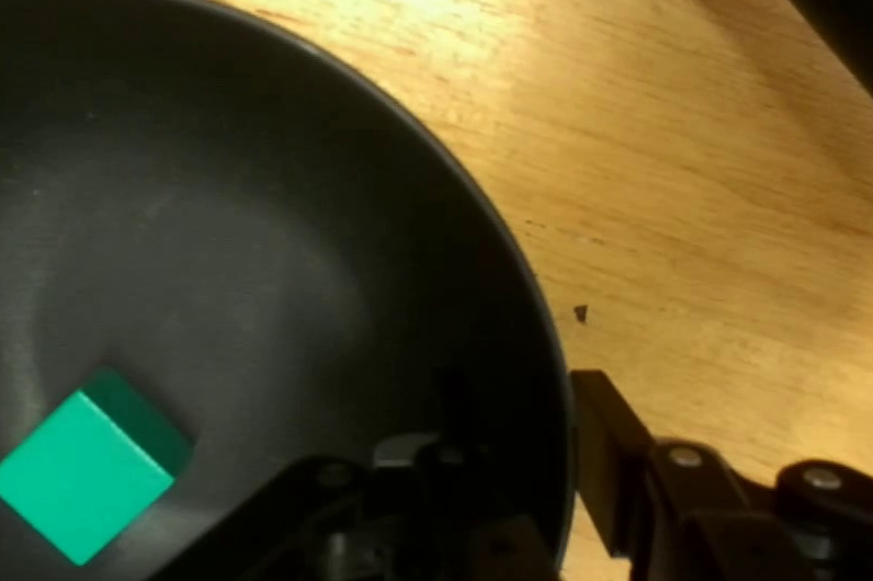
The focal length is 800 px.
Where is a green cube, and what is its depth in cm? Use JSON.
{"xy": [82, 477], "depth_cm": 18.5}
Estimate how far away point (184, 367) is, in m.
0.199
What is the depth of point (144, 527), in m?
0.203
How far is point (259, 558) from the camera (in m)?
0.101
